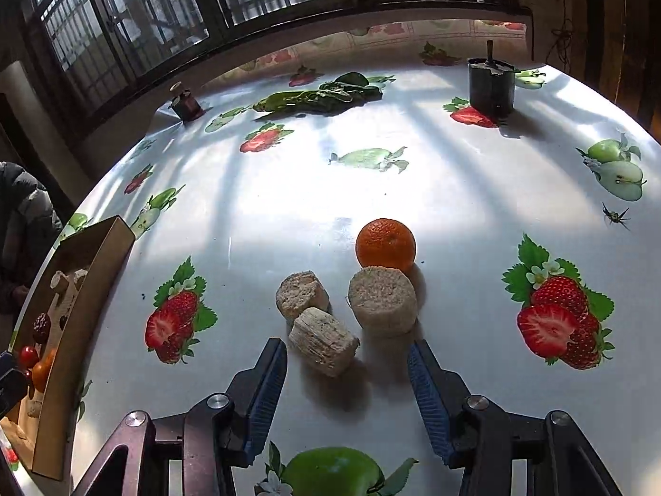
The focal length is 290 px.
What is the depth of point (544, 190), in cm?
19.2
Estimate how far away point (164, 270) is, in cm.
23.1
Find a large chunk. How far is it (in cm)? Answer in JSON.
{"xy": [319, 336], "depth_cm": 13.5}
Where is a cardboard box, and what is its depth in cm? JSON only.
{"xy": [105, 252], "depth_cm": 23.4}
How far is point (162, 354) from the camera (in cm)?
17.8
